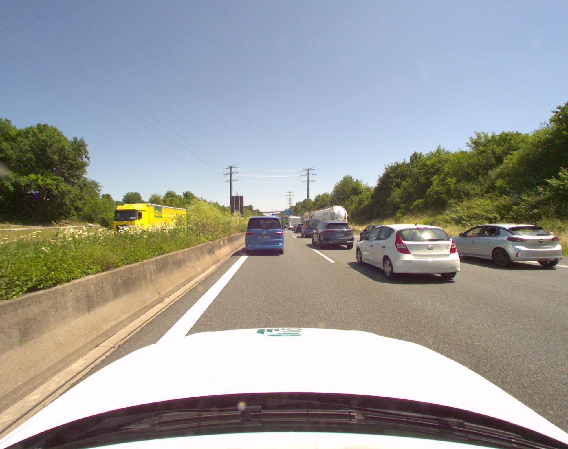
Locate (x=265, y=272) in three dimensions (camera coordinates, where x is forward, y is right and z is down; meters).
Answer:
(8.81, -0.59, 1.48)

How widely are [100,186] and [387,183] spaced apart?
7125 cm

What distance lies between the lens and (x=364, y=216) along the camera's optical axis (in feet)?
199

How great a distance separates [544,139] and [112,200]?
253 ft

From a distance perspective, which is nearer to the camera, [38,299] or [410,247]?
[38,299]

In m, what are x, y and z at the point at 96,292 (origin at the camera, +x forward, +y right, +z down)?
(3.89, -2.65, 0.94)

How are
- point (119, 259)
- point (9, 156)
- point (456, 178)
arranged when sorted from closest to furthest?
point (119, 259), point (456, 178), point (9, 156)

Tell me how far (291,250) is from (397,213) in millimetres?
35857

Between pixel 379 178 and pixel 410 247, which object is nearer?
pixel 410 247

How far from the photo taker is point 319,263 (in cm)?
1068

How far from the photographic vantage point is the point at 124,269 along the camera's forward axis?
4668 mm

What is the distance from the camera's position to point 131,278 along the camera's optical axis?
4.83 m

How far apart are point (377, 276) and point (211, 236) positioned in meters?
7.07

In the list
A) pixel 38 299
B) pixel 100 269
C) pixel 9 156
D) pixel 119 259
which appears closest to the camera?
pixel 38 299

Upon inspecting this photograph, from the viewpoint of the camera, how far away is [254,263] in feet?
34.7

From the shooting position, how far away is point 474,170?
3303cm

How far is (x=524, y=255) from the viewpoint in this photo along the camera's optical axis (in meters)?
8.93

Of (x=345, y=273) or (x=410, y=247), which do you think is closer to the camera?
(x=410, y=247)

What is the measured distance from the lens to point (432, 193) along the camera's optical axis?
37866 mm

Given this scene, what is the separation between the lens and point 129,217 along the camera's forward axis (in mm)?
30038

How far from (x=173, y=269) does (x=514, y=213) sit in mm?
24832

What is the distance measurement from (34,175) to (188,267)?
55.6 meters

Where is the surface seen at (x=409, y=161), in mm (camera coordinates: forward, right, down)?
(52014, 22924, -11377)
